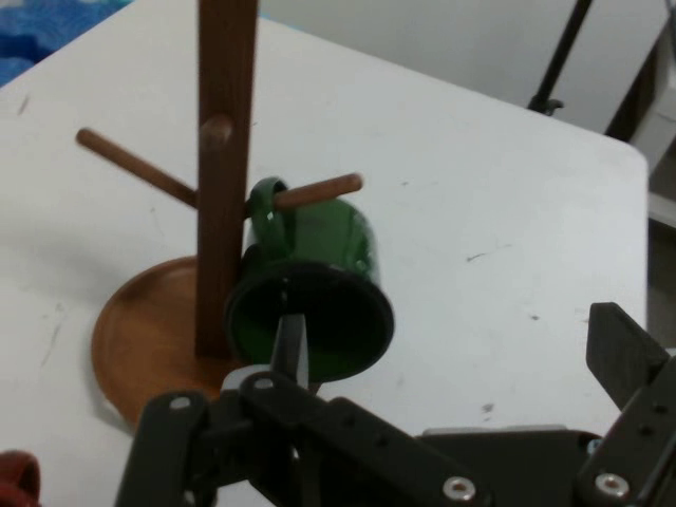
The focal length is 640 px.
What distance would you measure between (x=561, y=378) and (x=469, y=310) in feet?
0.26

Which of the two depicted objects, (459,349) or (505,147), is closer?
(459,349)

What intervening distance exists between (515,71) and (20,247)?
85.3 centimetres

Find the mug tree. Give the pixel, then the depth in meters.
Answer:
[224, 160], 0.284 meters

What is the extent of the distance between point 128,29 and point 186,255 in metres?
0.32

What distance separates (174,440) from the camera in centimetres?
11.5

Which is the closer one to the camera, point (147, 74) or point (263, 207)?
point (263, 207)

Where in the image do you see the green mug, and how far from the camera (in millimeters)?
[306,306], 377 millimeters

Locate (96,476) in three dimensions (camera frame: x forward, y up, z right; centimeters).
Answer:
(35.0, -12.2, -13.1)

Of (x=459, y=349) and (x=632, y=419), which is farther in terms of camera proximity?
(x=459, y=349)

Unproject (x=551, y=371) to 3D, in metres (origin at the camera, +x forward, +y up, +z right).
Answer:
(0.459, -0.085, 0.152)

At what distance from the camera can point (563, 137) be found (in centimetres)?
67.8

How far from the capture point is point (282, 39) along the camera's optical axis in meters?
0.70

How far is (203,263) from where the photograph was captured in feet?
1.09

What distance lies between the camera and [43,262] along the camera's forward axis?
439 millimetres

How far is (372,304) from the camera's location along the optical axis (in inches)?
12.84

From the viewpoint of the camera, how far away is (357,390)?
41.6 cm

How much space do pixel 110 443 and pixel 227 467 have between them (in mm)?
265

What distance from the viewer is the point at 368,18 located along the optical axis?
41.40 inches
